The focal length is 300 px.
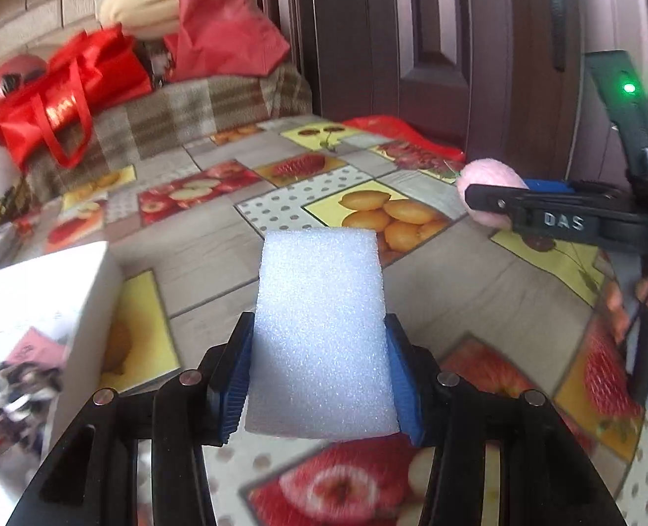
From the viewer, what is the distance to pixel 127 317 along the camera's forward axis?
0.197 meters

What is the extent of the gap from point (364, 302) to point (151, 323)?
16.4cm

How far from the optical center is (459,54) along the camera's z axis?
0.502 meters

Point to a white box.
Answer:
(49, 291)

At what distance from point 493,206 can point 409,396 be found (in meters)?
0.147

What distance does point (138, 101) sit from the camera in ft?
1.675

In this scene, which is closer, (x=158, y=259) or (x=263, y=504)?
(x=263, y=504)

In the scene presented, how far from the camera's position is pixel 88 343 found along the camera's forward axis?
14.8 cm

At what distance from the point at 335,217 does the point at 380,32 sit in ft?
2.270

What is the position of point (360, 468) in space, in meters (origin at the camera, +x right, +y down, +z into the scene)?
(0.017, 0.097, 0.118)

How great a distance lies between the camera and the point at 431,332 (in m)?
0.179

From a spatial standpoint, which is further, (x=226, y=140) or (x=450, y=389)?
(x=226, y=140)

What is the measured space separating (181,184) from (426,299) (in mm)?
354

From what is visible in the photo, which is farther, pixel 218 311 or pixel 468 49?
pixel 468 49

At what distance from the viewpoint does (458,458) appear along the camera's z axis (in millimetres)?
50

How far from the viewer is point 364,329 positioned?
10.9 centimetres

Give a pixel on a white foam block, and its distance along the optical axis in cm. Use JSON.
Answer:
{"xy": [321, 336], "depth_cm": 10.7}

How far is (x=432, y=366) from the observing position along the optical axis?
85mm

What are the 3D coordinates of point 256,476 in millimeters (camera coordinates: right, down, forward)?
(-31, 103, 116)
